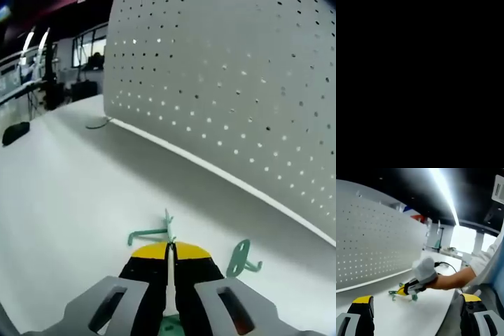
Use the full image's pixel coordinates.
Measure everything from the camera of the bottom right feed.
Prompt: Quick one: how much further out is the spot at <438, 270> than the spot at <425, 261>?
a) 0.544 metres b) 0.303 metres c) 0.094 metres d) 0.169 metres
Response: a

Prompt: Taking 0.4 metres as the threshold, is the bench at <406, 326> beyond it from the camera?
a) Yes b) No
Response: b

Prompt: Can you tell how far the spot at <369, 204> is from the camera?
a) 0.476 metres b) 0.245 metres
Response: b

